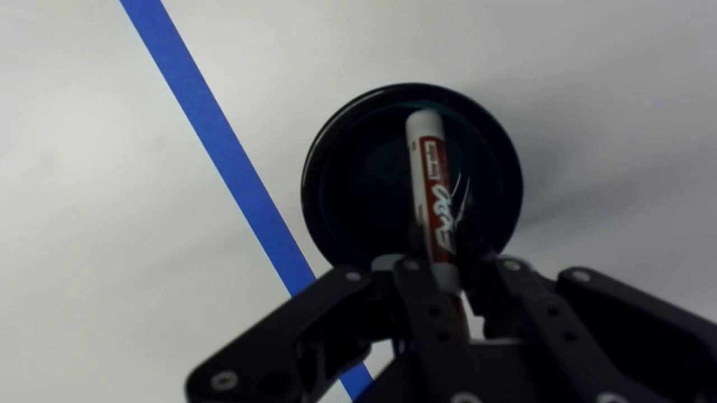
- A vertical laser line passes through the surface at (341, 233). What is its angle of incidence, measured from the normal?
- 62 degrees.
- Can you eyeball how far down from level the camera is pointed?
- 76 degrees.
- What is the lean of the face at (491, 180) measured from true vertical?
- 38 degrees.
